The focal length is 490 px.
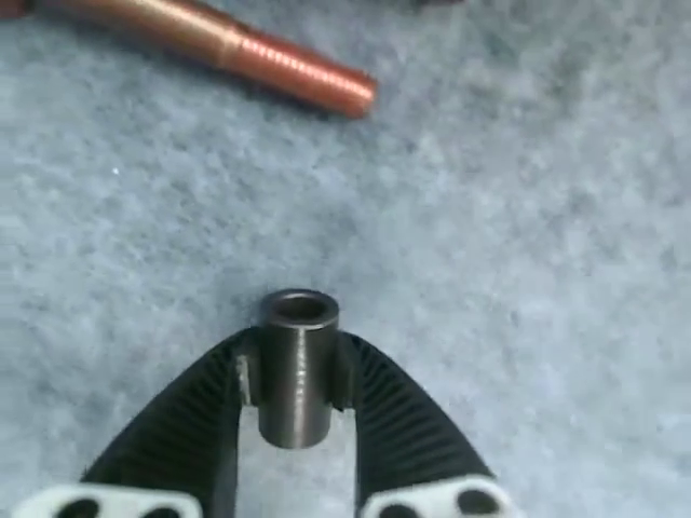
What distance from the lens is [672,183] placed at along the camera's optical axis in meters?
0.110

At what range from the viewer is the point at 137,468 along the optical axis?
79mm

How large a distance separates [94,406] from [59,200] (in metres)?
0.059

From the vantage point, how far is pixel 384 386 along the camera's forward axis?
0.103 metres

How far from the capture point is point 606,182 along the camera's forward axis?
0.109 meters

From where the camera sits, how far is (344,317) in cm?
12.4

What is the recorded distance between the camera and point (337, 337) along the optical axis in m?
0.116

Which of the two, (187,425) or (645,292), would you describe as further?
(645,292)

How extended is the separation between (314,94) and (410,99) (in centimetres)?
2.1

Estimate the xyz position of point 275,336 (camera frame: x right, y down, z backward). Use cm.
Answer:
(-1.7, 1.7, -10.9)

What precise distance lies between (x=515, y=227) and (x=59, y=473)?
0.147 meters

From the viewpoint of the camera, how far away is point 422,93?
0.102 metres

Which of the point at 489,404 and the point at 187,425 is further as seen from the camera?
the point at 489,404

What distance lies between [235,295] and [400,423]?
5.3 cm

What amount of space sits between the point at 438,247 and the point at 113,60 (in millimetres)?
81

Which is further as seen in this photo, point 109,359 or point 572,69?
point 109,359

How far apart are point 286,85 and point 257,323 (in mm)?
60

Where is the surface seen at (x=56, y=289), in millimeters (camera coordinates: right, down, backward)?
(-73, 8, -121)

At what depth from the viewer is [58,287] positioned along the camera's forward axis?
121 millimetres

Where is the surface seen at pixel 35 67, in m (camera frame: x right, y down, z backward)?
(-0.066, -0.040, -0.101)

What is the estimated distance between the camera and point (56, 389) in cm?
13.2
